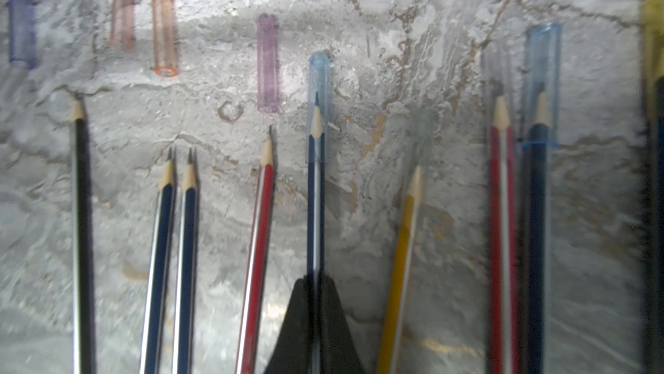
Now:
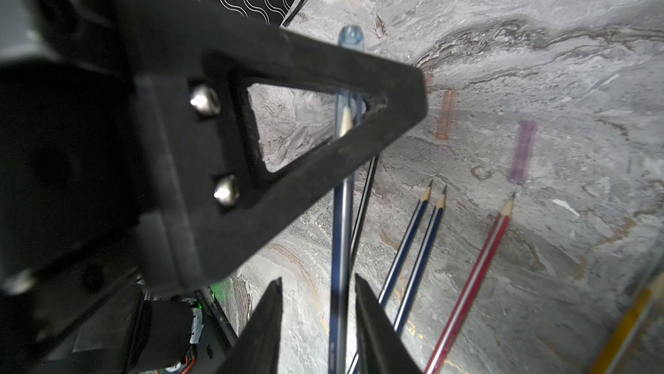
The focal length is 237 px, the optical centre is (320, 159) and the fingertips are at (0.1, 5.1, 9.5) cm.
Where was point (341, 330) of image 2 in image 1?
out of view
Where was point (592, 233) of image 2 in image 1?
[354, 146]
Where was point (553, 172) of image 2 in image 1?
[304, 80]
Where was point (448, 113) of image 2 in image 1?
[169, 31]
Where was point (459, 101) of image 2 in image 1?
[181, 8]
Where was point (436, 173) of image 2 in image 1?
[176, 133]
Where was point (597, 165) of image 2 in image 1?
[342, 57]
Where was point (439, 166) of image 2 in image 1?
[178, 120]
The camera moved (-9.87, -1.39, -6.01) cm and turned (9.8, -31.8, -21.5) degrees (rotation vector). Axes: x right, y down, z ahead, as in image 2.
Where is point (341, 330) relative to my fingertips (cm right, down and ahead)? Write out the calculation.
Same point in image 1: out of view, so can't triangulate
Depth ≈ 9.2 cm
Right of the camera ≈ 0.9 cm
Down from the camera ≈ 6.3 cm
From the fingertips = (right, down, depth) − fingertips = (0.9, 6.3, 9.2) − (0.1, 5.1, 9.5) = (0.8, 1.2, -0.3) cm
Is that point where the fingertips would close? yes
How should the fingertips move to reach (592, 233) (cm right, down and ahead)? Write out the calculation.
Same point in image 1: (354, 146)
Lens distortion: small
Without the rotation = (354, 146) rotated by (-9.8, 31.8, 21.5) degrees = (511, 237)
Disparity in x = 511 − 592 = -81 px
Pixels from centre = 511 − 320 = 191 px
Depth = (focal length × move right − pixels from centre × move ahead) / disparity = (237 × (-9.87) − 191 × (-6.01)) / (-81) = (-2339.19 − (-1147.91)) / (-81) = -1191.28 / (-81) = 14.7 cm
Right of the camera ≈ 16.9 cm
Down from the camera ≈ 4.3 cm
From the fingertips = (right, down, depth) − fingertips = (16.9, 4.3, 14.7) − (0.1, 5.1, 9.5) = (16.8, -0.8, 5.2) cm
Is that point where the fingertips would close? no
